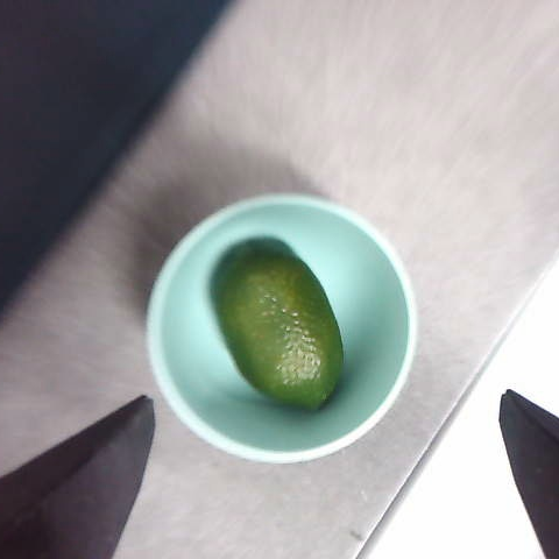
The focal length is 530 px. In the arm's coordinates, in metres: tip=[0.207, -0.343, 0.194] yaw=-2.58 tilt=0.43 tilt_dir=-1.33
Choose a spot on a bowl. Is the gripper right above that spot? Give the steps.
Bowl: at (361, 273)
Spot straight below the gripper: (293, 356)
Offset right in the picture ≈ 0.036 m
Offset up in the picture ≈ 0.040 m
Picture right, in the arm's axes = (cos(yaw), sin(yaw)) = (cos(-2.58), sin(-2.58)) = (-0.846, -0.533)
Picture up, in the arm's axes = (-sin(yaw), cos(yaw)) = (0.533, -0.846)
Move = offset right · picture right + offset up · picture up = 0.036 · (-0.846, -0.533) + 0.040 · (0.533, -0.846) = (-0.009, -0.053) m
Goal = tip + move = (0.207, -0.343) + (-0.009, -0.053) = (0.198, -0.396) m
Length of the move = √((-0.009)² + (-0.053)²) = 0.054 m
Lined up (within 0.02 m)? 0.054 ≥ 0.02, so no
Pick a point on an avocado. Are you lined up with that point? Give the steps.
Avocado: at (278, 331)
Spot straight below the gripper: (293, 356)
Offset right in the picture ≈ -0.006 m
Offset up in the picture ≈ 0.012 m
Picture right, in the arm's axes = (cos(yaw), sin(yaw)) = (cos(-2.58), sin(-2.58)) = (-0.846, -0.533)
Picture up, in the arm's axes = (-sin(yaw), cos(yaw)) = (0.533, -0.846)
Move = offset right · picture right + offset up · picture up = -0.006 · (-0.846, -0.533) + 0.012 · (0.533, -0.846) = (0.011, -0.007) m
Goal = tip + move = (0.207, -0.343) + (0.011, -0.007) = (0.218, -0.350) m
Length of the move = √(0.011² + (-0.007)²) = 0.013 m
Lined up (within 0.02 m)? 0.013 < 0.02, so yes
